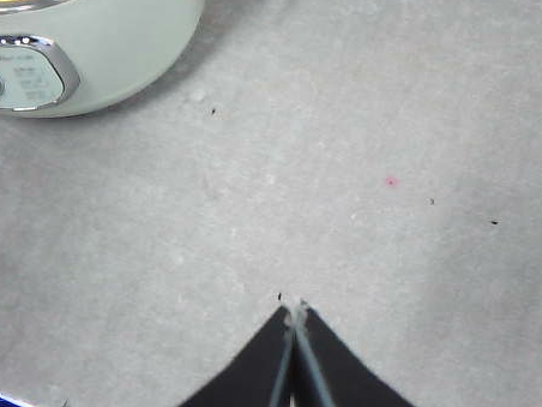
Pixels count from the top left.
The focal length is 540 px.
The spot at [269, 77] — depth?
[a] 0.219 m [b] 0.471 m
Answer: b
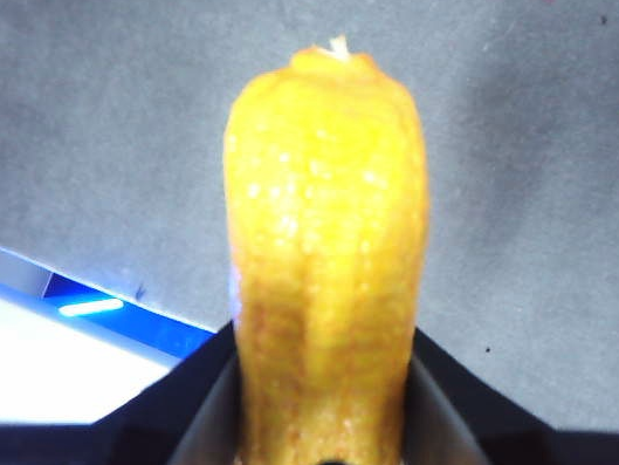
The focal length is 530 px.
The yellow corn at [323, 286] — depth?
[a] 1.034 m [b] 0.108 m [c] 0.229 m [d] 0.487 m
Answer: b
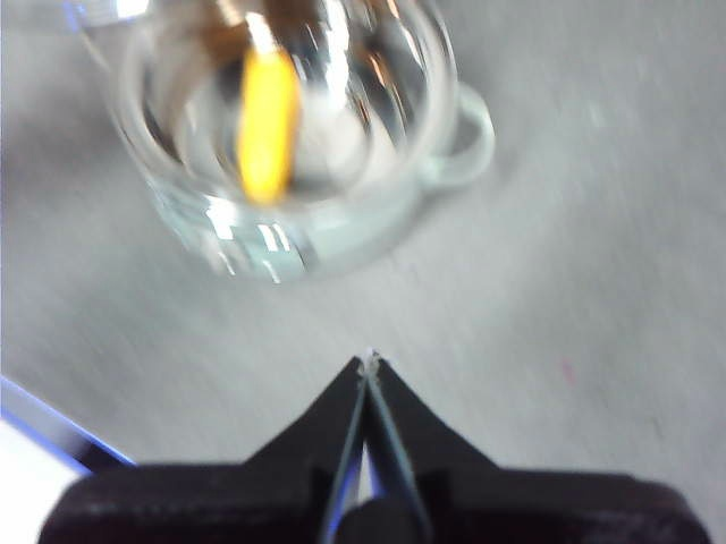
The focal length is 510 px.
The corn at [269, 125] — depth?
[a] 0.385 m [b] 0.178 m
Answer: a
